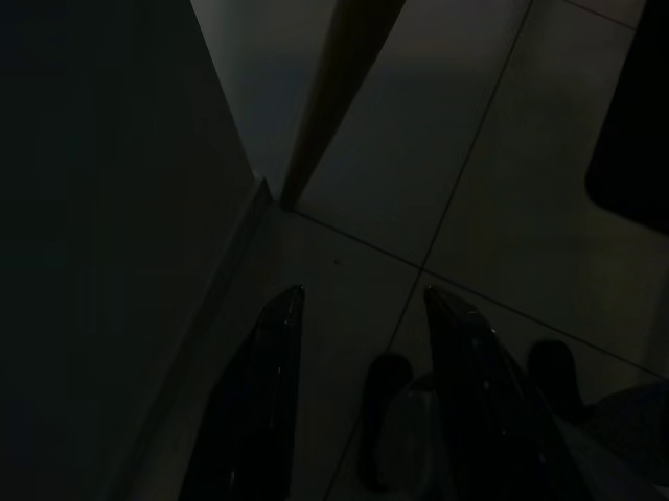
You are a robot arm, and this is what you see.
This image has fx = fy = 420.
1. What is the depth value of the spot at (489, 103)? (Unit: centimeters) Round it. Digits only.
77
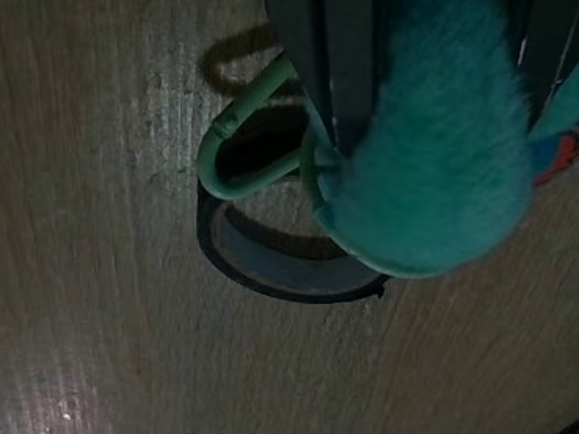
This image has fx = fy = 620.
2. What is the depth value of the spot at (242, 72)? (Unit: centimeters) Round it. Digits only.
15
